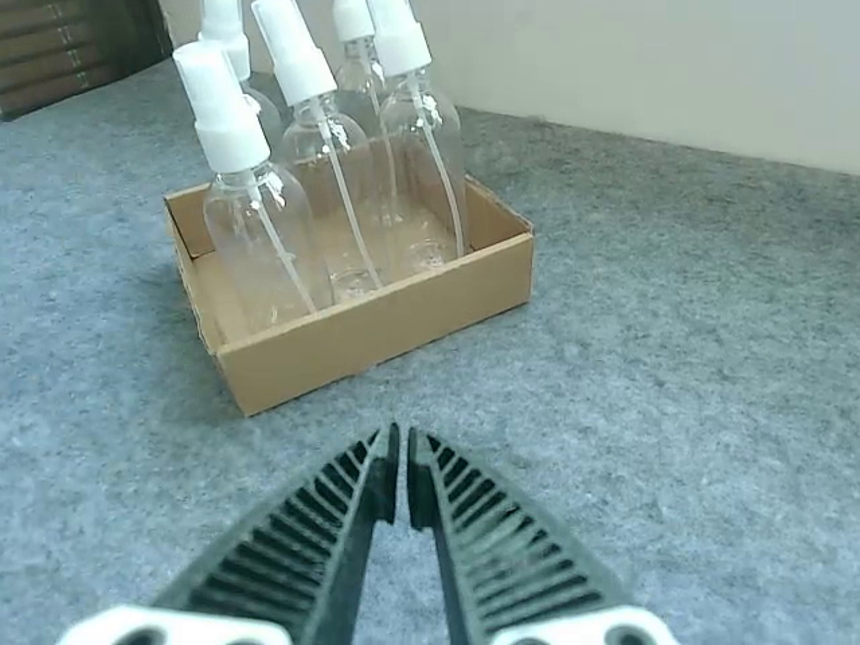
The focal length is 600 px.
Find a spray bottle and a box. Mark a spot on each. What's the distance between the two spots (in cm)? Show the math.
Spray bottle: at (419, 120), depth ≈ 27.9 cm
Box: at (285, 362), depth ≈ 25.8 cm
Gap across the image ≈ 12.4 cm
Depth gap = 27.9 − 25.8 = 2.1 cm
Straight-line distance = √(gap across the image² + depth gap²) = √(12.4² + 2.1²) = 12.6 cm
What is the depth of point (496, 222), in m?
0.312
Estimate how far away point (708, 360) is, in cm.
27.2
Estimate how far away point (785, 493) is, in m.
0.220
